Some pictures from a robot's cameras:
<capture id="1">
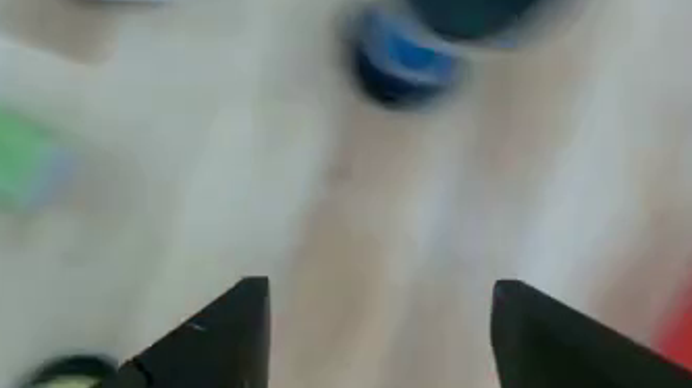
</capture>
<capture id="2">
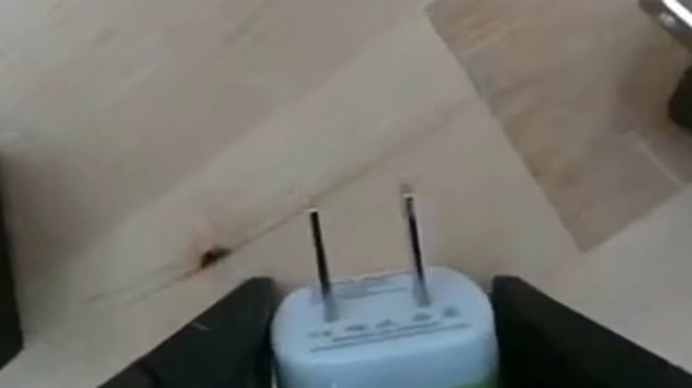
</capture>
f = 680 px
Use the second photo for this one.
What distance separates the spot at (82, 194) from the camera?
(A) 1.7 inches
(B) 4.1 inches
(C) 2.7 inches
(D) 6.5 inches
B
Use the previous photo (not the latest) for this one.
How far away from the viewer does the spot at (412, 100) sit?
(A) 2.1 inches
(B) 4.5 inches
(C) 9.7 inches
C
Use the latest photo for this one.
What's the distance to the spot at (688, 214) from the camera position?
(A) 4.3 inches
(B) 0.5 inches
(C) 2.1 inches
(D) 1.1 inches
A
